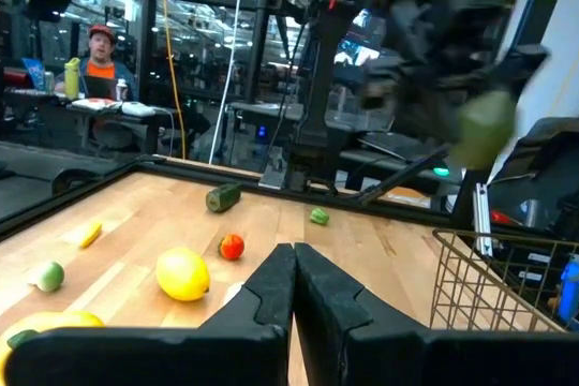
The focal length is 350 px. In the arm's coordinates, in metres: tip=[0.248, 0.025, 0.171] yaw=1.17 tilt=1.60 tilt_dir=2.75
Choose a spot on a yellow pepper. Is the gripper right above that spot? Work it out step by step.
Yellow pepper: at (40, 322)
Spot straight below the gripper: below the image
Gap right in the image ≈ -0.137 m
Gap up in the image ≈ 0.087 m
Image right, in the arm's axes = (cos(yaw), sin(yaw)) = (cos(1.17), sin(1.17)) = (0.390, 0.921)
Image up, in the arm's axes = (-sin(yaw), cos(yaw)) = (-0.921, 0.390)
Move = gap right × image right + gap up × image up = -0.137 × (0.390, 0.921) + 0.087 × (-0.921, 0.390) = (-0.134, -0.092) m
New position = tip + move = (0.248, 0.025) + (-0.134, -0.092) = (0.114, -0.067) m
Length of the move = √((-0.134)² + (-0.092)²) = 0.163 m
Lined up (within 0.02 m)? 0.163 ≥ 0.02, so no
